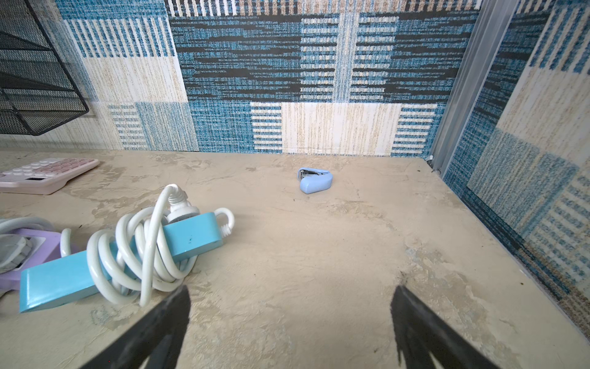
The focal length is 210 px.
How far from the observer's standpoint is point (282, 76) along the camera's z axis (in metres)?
0.424

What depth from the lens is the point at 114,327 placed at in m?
0.198

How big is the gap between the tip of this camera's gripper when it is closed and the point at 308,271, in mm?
156

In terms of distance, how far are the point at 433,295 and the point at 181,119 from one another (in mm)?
552

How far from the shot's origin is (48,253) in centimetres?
21.6

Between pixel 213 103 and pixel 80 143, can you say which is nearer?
pixel 213 103

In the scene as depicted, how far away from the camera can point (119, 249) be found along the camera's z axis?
18.1 centimetres

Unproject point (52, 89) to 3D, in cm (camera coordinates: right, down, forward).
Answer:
(-49.7, -18.0, 43.0)

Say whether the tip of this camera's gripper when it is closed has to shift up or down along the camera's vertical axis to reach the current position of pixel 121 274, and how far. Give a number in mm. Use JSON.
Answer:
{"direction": "down", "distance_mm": 23}

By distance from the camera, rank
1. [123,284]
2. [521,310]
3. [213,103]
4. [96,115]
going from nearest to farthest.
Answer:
[123,284] → [521,310] → [213,103] → [96,115]

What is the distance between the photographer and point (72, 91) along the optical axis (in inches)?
17.48

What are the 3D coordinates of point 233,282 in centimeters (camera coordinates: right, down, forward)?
(-6.5, 10.5, 23.3)

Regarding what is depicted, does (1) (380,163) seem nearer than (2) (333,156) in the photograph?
Yes

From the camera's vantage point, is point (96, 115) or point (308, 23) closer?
point (308, 23)

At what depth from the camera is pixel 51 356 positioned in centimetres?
18.0

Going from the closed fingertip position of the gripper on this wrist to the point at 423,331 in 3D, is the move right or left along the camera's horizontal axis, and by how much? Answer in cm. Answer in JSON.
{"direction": "right", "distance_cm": 4.7}

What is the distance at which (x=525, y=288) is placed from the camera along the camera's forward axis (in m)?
0.226

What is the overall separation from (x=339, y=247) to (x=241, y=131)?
0.345 meters

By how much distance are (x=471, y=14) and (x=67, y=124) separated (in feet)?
2.896

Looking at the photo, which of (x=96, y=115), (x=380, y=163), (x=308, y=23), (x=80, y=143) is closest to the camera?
(x=308, y=23)

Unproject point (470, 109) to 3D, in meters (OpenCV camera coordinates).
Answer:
(0.329, -0.125, 0.382)

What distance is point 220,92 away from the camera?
0.453 metres

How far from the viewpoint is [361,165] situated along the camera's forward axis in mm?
433

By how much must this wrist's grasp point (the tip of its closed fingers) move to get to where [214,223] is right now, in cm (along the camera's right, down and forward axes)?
(-8.6, -0.9, 13.4)

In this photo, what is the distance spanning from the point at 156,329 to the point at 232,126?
0.458 metres

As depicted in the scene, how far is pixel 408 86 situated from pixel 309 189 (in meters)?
0.277

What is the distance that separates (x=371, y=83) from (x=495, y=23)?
185 millimetres
